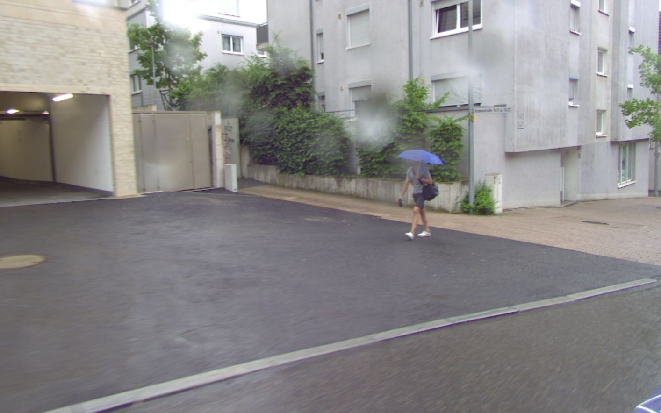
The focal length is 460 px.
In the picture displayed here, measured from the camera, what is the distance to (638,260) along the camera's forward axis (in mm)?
8643

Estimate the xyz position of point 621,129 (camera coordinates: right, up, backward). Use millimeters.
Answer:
(13845, 3624, -23787)

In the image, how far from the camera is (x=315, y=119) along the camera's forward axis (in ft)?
55.1

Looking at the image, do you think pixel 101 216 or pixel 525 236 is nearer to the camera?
pixel 101 216

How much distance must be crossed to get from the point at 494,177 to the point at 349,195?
14.7ft

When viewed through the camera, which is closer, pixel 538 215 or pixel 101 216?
pixel 101 216

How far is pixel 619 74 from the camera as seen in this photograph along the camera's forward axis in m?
23.5

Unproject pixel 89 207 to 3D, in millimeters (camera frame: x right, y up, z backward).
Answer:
(-5361, -26, -9811)

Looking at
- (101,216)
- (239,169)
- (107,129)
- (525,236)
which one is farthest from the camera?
(239,169)

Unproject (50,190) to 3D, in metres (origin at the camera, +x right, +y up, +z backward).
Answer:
(-8.45, 0.43, -13.19)

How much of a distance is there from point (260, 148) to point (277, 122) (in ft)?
4.96

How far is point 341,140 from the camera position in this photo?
16.4 metres

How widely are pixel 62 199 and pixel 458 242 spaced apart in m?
9.21

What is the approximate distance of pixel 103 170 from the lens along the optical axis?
12085 millimetres

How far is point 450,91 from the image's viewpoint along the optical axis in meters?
16.9

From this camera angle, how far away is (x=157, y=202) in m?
11.0

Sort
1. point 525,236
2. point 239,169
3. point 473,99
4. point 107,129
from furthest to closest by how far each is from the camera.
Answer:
point 239,169, point 473,99, point 107,129, point 525,236

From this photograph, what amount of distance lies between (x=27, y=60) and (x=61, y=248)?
5726 mm

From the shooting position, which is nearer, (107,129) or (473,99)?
(107,129)

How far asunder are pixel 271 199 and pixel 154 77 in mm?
17831

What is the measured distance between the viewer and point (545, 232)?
36.2 feet

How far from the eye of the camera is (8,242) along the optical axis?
6731 millimetres

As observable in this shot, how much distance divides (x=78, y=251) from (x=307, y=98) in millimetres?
13275
